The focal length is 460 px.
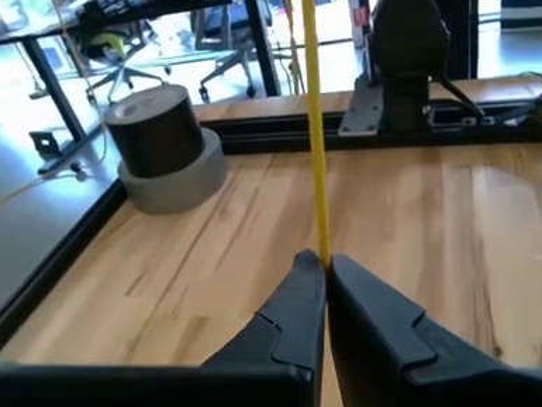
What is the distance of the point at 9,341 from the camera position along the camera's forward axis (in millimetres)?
448

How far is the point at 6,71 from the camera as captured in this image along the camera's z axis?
397.6cm

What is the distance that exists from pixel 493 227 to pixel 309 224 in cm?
17.5

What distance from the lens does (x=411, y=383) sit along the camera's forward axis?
5.4 centimetres

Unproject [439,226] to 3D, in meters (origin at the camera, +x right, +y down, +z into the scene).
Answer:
(0.159, 0.021, 0.427)

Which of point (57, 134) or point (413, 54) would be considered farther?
point (57, 134)

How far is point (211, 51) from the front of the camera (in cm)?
306.2

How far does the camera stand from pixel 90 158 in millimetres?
2806

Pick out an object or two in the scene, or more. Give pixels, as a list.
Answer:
- yellow cord (313, 102)

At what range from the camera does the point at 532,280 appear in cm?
35.5

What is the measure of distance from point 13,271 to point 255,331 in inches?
89.20

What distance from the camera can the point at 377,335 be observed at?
0.067 metres

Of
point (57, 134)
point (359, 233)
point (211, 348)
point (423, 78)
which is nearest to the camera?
point (211, 348)

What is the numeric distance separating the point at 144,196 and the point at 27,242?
6.231 ft

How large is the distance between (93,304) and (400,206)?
32.7cm

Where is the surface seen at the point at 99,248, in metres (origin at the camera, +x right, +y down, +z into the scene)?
(-0.201, 0.053, 0.534)

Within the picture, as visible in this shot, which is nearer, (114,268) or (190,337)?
(190,337)

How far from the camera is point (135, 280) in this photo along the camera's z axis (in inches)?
18.68
